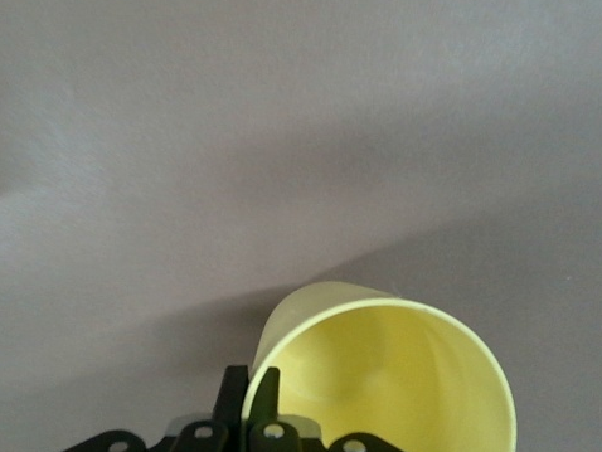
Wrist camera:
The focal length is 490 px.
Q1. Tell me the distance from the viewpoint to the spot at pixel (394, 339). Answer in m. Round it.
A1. roughly 0.21 m

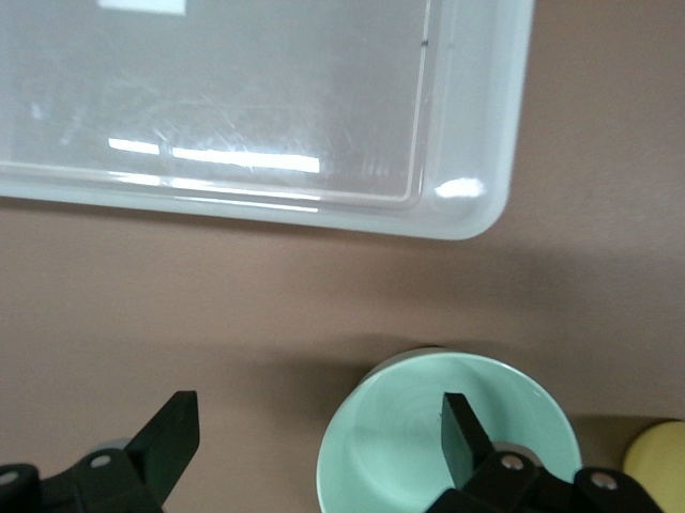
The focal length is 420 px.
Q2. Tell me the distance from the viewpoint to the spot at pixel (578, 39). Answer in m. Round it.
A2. roughly 0.21 m

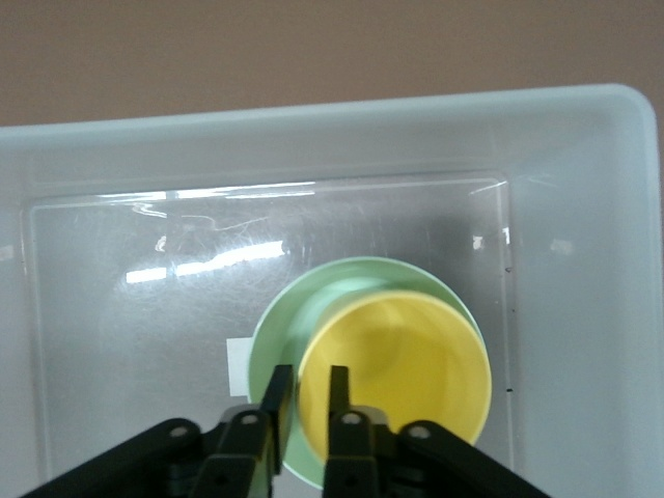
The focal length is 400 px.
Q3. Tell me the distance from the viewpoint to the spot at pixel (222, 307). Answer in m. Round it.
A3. roughly 0.24 m

